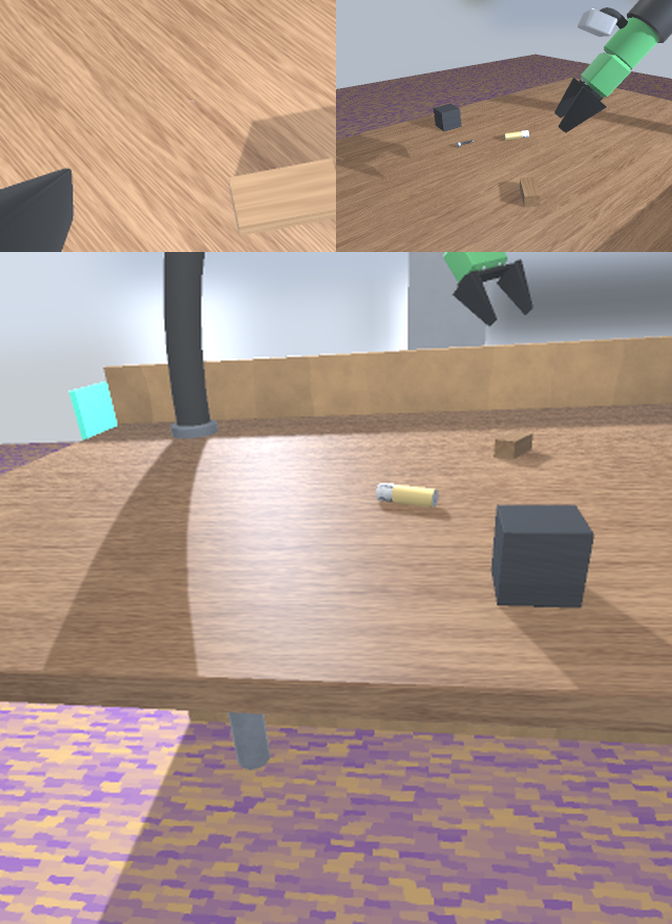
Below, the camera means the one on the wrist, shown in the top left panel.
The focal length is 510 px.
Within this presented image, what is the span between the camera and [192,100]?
354 millimetres

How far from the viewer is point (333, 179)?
293mm

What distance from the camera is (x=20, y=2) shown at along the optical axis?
0.410 metres

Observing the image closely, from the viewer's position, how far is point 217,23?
0.377 m

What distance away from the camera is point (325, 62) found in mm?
353

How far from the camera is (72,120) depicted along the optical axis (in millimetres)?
360

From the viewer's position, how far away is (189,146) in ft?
1.118

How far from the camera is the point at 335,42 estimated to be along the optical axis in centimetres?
35.8

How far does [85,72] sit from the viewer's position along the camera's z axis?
0.375 meters
